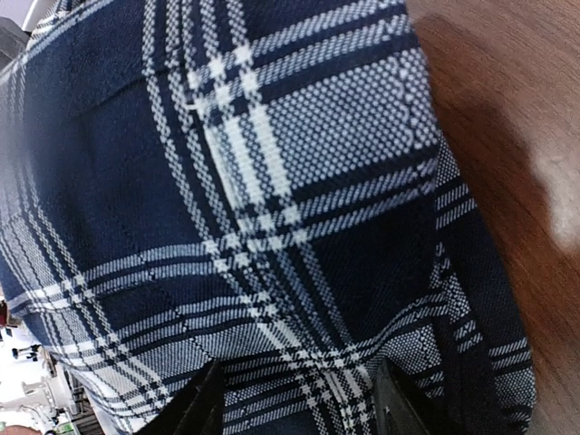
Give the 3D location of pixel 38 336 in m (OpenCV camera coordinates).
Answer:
(-0.102, 0.048, 0.086)

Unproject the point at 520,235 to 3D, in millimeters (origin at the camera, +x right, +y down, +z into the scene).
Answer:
(67, 6, 74)

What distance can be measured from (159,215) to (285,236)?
35mm

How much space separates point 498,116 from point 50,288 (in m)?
0.156

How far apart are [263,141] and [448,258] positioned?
2.44 inches

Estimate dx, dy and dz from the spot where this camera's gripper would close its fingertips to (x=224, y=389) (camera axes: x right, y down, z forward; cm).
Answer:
(-2.6, 0.5, 0.0)

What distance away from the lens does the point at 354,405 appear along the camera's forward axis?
0.298ft

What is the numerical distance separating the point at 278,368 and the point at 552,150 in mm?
108

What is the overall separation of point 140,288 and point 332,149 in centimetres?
6.8

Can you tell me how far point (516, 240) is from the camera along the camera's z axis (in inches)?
2.97

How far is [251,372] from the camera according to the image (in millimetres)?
91

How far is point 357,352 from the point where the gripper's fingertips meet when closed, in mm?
23

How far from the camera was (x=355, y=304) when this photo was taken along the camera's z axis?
0.081m

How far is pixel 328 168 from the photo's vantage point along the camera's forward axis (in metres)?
0.073

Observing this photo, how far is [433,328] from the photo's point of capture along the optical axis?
0.084 metres

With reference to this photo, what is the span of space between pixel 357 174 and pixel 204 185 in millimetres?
38

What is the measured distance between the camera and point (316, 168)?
73 millimetres

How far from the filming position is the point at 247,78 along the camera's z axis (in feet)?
0.224

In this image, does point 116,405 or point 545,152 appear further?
point 116,405

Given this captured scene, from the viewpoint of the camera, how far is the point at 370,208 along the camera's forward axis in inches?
2.98

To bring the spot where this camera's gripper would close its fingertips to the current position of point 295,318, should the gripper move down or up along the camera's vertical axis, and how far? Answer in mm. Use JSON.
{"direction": "up", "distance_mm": 26}

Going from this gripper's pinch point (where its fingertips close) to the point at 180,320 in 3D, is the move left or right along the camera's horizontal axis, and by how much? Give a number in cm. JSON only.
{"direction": "left", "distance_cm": 3.6}

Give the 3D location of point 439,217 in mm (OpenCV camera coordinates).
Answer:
(42, 0, 83)
